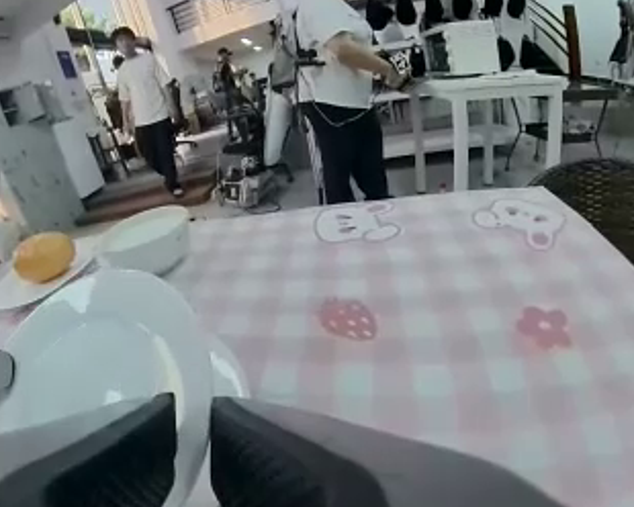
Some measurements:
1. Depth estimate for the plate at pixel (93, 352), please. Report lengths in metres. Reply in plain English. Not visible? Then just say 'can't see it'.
The camera is separated from the plate at pixel (93, 352) by 0.119 meters.
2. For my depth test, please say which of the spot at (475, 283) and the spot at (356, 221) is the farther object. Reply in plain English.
Of the pair the spot at (475, 283) and the spot at (356, 221), the one farther out is the spot at (356, 221).
